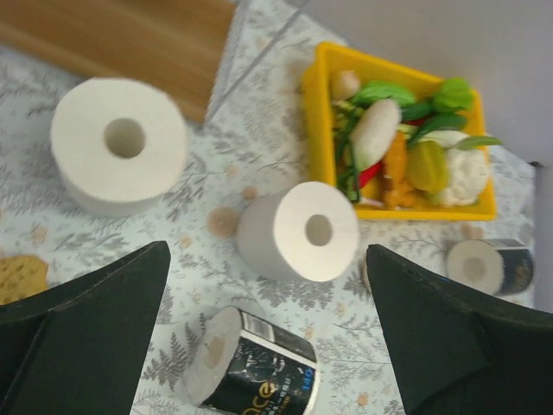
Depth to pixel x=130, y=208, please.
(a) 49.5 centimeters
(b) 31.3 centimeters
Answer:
b
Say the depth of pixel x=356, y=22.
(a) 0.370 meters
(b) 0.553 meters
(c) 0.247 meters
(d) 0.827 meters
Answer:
b
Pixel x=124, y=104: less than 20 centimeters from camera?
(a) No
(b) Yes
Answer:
a
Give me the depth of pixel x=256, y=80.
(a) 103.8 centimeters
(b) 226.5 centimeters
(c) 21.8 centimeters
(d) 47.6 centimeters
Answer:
d
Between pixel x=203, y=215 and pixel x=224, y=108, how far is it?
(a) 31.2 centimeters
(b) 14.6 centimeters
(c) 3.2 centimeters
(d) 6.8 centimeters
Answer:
b
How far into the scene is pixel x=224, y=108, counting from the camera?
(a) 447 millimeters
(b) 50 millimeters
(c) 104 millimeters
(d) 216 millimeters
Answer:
a
